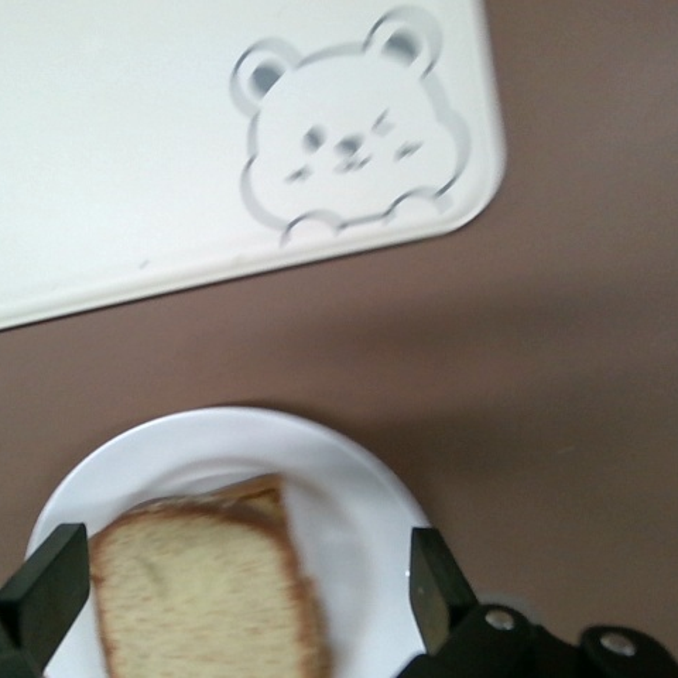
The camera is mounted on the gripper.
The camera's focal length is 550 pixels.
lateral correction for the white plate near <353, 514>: Right
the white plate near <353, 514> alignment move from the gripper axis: Right by 4.7 cm and down by 5.0 cm
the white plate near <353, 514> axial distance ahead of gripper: 12.9 cm
